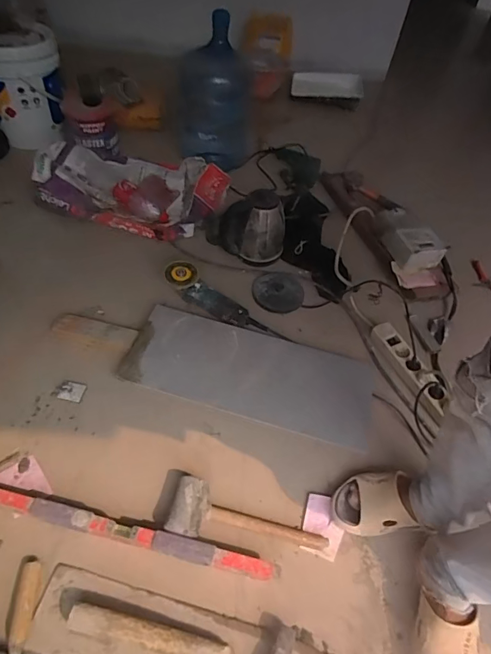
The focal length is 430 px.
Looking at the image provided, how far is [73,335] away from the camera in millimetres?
1060

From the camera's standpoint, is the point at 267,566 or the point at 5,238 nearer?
the point at 267,566

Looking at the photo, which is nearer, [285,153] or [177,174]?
[177,174]

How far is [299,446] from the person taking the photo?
949 mm

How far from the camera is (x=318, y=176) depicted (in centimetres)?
169.1

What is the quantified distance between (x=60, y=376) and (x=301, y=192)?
1.072 m

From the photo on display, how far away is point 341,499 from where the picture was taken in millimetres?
872

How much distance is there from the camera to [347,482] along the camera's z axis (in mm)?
894

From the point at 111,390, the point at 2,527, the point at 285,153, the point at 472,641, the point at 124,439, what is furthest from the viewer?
the point at 285,153

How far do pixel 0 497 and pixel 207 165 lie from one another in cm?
114.1

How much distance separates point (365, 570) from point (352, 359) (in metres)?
0.485

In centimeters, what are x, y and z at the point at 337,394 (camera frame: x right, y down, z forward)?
(22.3, 16.5, 104.8)

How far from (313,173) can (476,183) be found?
2.712ft

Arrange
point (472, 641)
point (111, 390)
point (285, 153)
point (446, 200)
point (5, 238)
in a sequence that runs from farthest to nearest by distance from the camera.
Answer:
point (446, 200), point (285, 153), point (5, 238), point (111, 390), point (472, 641)

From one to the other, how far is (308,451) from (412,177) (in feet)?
5.452

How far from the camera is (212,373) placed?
101.8cm

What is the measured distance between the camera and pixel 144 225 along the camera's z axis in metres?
1.346

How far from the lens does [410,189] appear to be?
207.5 centimetres

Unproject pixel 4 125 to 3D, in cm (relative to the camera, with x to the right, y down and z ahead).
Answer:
(-81.9, -68.5, 145.6)

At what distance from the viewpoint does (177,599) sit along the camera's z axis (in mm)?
768

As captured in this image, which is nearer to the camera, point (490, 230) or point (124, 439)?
point (124, 439)

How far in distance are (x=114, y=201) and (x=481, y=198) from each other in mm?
1587

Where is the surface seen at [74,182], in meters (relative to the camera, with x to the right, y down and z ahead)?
(-0.528, -0.447, 1.326)
